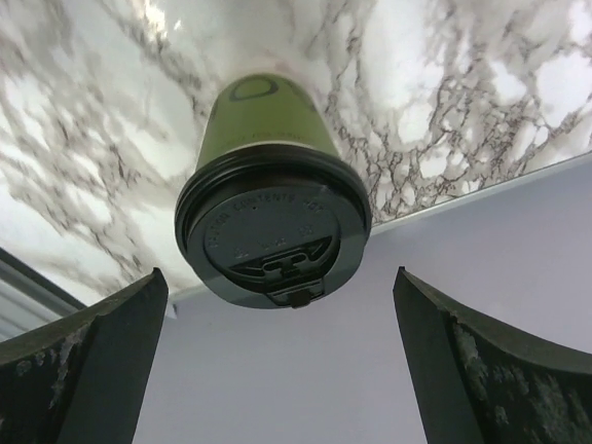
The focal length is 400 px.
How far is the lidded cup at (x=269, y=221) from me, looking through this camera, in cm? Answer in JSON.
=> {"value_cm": 16.7}
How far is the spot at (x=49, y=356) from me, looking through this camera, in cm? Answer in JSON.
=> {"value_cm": 7.9}
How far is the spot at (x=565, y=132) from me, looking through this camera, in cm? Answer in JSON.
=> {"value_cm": 30.1}
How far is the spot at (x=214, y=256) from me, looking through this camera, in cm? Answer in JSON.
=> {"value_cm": 17.7}
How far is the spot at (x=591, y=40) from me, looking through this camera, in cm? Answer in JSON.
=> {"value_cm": 25.2}
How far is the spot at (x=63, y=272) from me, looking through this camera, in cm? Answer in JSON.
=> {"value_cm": 35.0}
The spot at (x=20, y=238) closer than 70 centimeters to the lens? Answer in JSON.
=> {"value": true}
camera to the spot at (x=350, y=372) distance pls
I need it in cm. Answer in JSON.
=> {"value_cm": 34.0}
